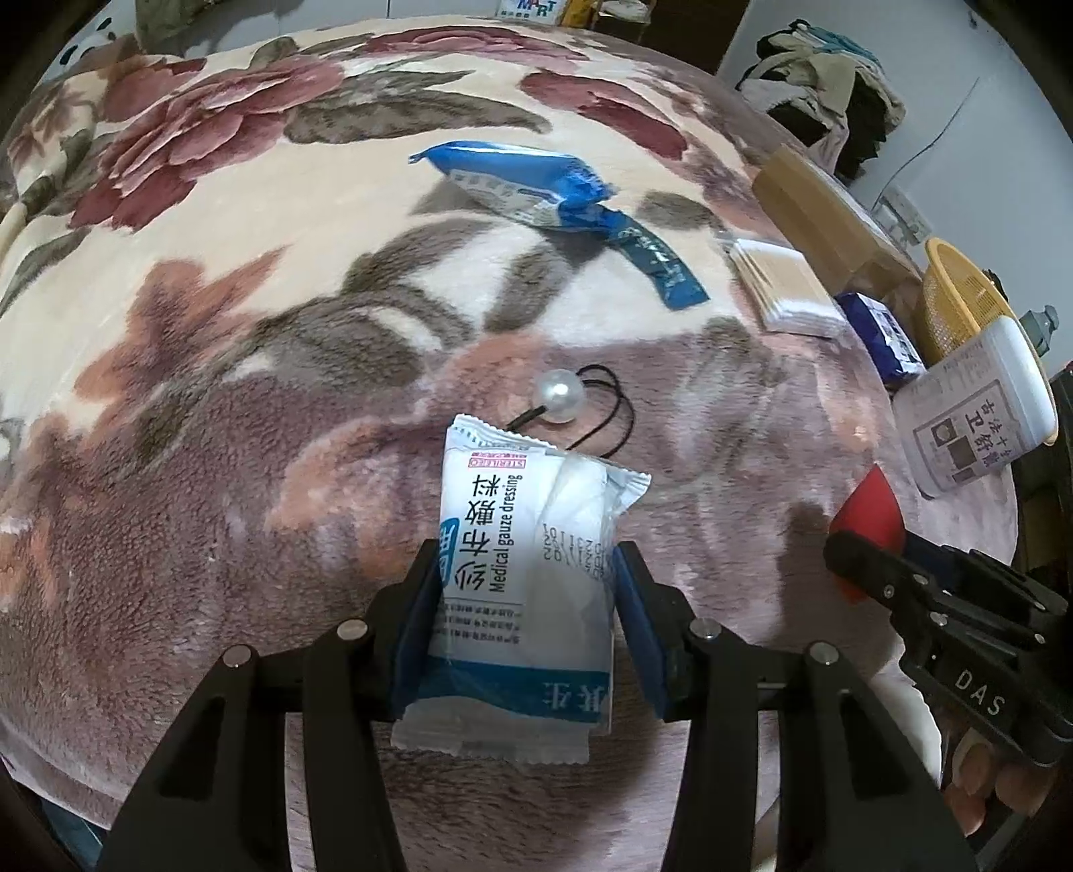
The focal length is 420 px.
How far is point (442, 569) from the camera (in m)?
0.097
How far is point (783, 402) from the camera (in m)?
0.209
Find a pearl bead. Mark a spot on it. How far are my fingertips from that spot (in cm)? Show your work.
Where the fingertips would meet: at (534, 556), depth ≈ 13.1 cm
Pearl bead: at (560, 392), depth ≈ 17.2 cm
Ahead = object depth − fingertip depth = 17.2 − 13.1 = 4.1 cm
Right of the fingertips ≈ 1.1 cm
Down from the fingertips ≈ -5.8 cm
Straight-line distance = √(ahead² + right² + down²) = √(4.1² + 1.1² + (-5.8)²) = 7.2 cm
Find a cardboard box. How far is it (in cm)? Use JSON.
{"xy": [847, 249], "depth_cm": 25.8}
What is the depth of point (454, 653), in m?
0.086
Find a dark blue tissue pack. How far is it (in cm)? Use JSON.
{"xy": [530, 186], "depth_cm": 18.9}
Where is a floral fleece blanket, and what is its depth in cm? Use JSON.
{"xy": [251, 316], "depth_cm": 16.9}
